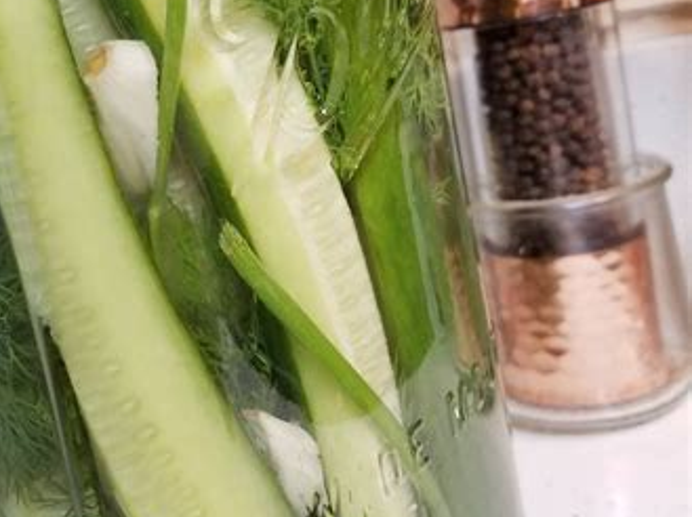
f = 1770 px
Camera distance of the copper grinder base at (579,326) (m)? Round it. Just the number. 0.43
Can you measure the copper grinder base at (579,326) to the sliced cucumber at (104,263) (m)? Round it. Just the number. 0.18
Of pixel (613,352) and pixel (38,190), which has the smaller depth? pixel (38,190)
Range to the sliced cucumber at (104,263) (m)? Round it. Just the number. 0.29
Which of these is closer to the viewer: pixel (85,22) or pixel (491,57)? pixel (85,22)
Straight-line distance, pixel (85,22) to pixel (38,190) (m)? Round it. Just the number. 0.03
